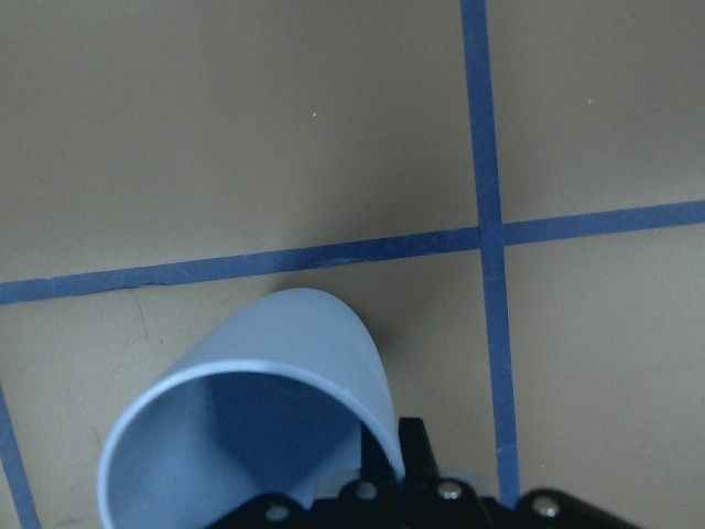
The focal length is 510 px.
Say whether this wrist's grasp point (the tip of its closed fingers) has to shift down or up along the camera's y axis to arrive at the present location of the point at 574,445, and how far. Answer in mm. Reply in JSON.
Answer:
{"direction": "down", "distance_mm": 28}

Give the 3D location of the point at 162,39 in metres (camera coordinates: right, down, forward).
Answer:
(-0.077, -0.090, 0.205)

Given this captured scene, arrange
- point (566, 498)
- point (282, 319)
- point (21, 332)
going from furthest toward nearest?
point (21, 332) > point (282, 319) > point (566, 498)

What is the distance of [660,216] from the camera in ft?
0.719

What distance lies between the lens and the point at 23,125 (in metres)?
0.212

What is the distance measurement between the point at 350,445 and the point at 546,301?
0.352ft

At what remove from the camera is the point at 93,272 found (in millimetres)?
225

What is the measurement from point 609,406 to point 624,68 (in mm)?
149

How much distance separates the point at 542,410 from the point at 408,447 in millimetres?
127

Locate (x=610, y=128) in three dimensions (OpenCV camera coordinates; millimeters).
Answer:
(106, -56, 212)

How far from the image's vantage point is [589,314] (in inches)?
8.99

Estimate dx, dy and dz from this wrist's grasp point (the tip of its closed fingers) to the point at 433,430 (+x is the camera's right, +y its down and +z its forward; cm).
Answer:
(2.5, 2.0, 8.0)

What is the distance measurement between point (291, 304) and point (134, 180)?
0.307 feet

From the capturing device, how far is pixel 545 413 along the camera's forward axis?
0.238 m

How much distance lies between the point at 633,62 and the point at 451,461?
0.628ft

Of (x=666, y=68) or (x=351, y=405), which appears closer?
(x=351, y=405)

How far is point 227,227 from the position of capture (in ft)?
0.725

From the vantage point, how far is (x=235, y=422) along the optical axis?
0.189 metres

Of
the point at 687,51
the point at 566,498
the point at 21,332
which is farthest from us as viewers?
the point at 21,332

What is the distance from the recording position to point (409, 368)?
234mm

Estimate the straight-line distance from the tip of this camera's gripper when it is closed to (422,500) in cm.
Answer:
4.9

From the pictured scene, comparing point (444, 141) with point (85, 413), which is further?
point (85, 413)

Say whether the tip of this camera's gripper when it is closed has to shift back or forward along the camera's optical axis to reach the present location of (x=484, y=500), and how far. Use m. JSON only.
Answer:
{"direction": "back", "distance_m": 0.043}

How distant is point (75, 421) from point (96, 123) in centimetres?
13.7

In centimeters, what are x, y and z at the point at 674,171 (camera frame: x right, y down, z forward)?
(13.5, -3.9, 21.5)

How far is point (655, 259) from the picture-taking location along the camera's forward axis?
22.3 cm
